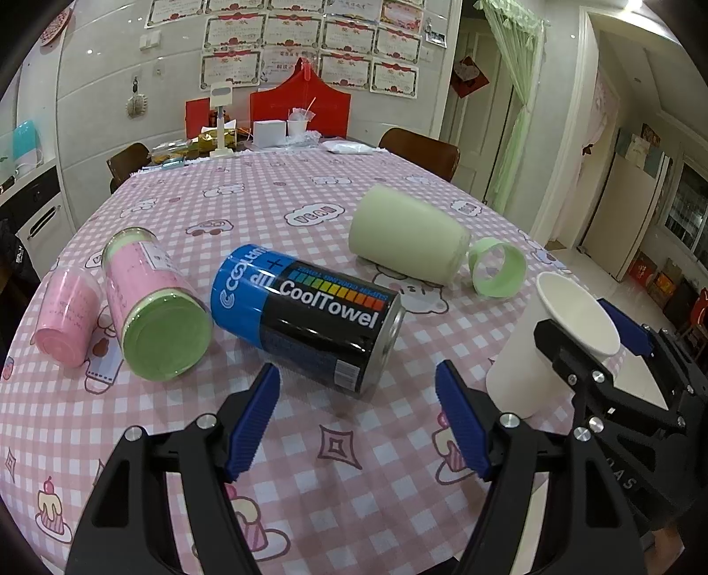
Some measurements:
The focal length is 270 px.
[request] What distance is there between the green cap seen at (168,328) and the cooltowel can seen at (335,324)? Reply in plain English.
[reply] It's about 10.1 cm.
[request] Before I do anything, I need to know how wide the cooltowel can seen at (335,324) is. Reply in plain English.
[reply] Just about 5.7 cm.
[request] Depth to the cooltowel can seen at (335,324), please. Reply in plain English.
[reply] 13.6 cm from the camera.
